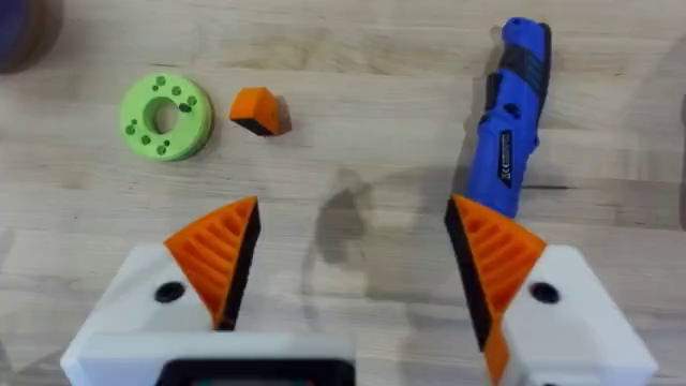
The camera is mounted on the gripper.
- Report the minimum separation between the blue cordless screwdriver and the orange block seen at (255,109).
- ~18 centimetres.
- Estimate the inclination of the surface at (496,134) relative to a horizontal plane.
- ~24 degrees.
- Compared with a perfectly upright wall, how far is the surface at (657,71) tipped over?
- ~90 degrees.
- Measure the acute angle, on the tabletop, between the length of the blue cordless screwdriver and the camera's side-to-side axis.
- ~77 degrees.
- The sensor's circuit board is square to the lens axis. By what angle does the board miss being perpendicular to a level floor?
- ~86 degrees.
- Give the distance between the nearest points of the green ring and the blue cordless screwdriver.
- ~25 centimetres.
